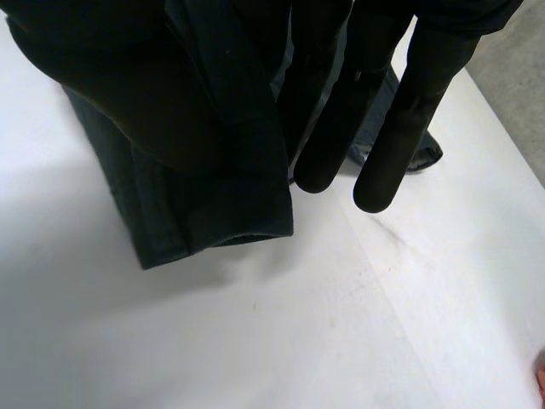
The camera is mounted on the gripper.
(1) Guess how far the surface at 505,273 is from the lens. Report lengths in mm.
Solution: approximately 340 mm
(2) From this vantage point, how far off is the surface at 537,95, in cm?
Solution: approximately 56.7 cm
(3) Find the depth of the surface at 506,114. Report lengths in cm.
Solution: approximately 60.5 cm
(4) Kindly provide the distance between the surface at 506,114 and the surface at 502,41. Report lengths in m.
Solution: approximately 0.128 m
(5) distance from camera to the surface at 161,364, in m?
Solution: approximately 0.135 m
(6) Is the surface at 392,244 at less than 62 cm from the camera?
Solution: yes
